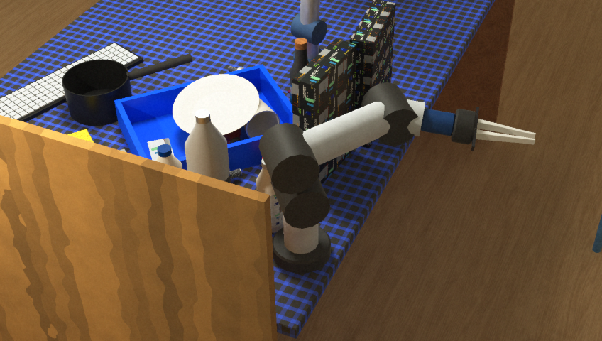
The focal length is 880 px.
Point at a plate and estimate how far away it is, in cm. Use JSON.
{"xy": [221, 100], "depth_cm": 221.7}
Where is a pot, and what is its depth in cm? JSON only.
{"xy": [103, 82], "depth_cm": 237.7}
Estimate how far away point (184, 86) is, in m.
2.267
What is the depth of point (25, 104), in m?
2.318
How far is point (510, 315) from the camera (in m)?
2.786
